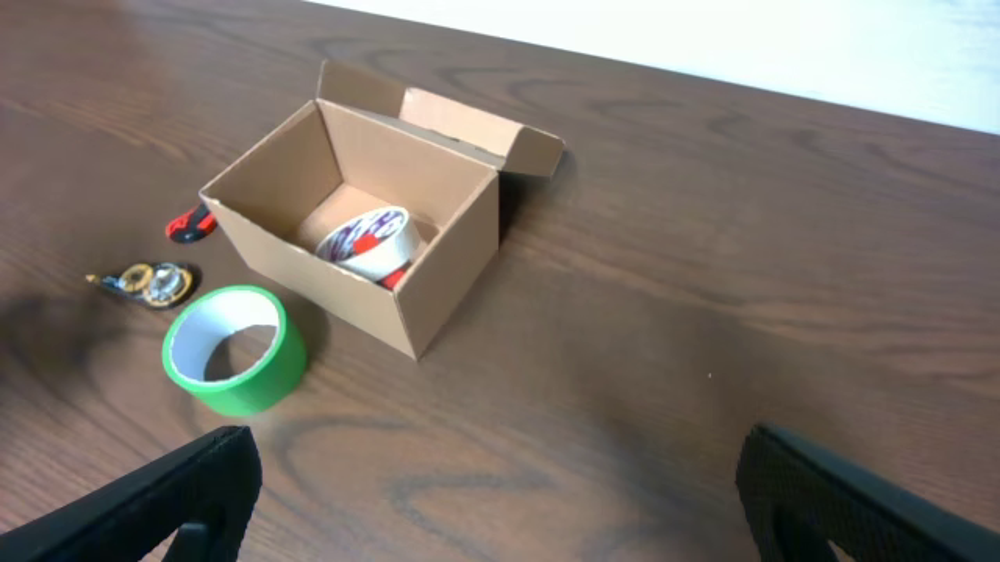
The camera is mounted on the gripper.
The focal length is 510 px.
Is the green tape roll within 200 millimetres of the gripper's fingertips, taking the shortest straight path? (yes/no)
no
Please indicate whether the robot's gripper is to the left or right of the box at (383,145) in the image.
right
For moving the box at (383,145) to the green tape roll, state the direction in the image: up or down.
down
